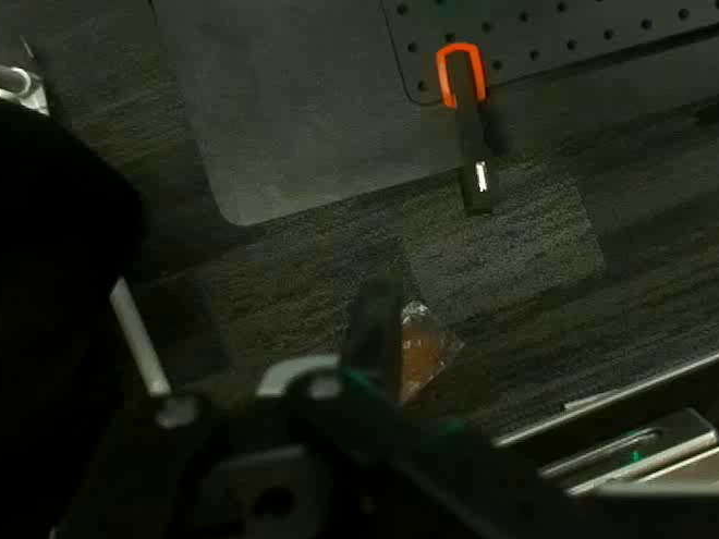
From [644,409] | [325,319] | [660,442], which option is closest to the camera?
[660,442]

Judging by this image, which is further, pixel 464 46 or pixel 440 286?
pixel 440 286

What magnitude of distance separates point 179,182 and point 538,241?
0.634 meters

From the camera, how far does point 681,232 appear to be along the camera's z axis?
1.338 m

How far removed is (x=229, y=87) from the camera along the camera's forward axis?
22.59 inches

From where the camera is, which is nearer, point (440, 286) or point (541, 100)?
point (541, 100)

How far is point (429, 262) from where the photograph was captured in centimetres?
141.0

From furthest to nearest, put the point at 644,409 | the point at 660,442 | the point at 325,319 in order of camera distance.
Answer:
the point at 325,319 → the point at 644,409 → the point at 660,442

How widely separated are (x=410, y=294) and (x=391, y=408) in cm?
131.3

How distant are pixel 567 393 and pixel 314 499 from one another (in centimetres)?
134.0

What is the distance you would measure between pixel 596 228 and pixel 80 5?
37.56 inches

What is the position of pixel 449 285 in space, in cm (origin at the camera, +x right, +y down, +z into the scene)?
(16.0, 2.9, 140.8)

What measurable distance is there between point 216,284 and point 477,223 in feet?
1.551

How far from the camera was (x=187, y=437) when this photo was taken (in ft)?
0.345

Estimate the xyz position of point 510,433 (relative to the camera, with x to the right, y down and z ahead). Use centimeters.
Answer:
(27.0, 29.5, 140.8)

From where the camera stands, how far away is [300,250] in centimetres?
143.8

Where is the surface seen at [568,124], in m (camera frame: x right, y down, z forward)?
(0.148, -0.104, 0.555)

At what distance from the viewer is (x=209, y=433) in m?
0.106

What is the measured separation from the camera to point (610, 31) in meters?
0.543

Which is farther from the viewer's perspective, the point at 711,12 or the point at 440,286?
the point at 440,286

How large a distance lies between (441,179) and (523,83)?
841 mm

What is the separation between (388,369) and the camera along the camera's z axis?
0.131 metres

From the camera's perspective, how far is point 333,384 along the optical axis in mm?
116
